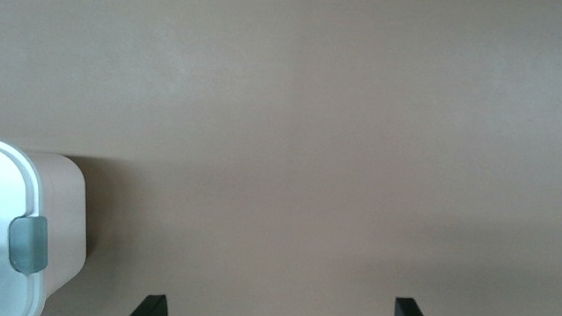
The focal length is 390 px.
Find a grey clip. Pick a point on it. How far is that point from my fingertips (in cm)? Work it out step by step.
Where the fingertips would meet: at (285, 307), depth ≈ 16.4 cm
Grey clip: at (28, 243), depth ≈ 42.3 cm
Forward = object depth − fingertip depth = 42.3 − 16.4 = 25.9 cm
Right of the fingertips ≈ -30.3 cm
Down from the fingertips ≈ 2.5 cm
Distance = √(forward² + right² + down²) = √(25.9² + (-30.3)² + 2.5²) = 39.9 cm
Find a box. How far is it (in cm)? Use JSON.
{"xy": [61, 215], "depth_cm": 49.9}
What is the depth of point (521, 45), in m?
0.556
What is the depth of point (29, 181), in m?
0.435
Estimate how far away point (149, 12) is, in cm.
56.1
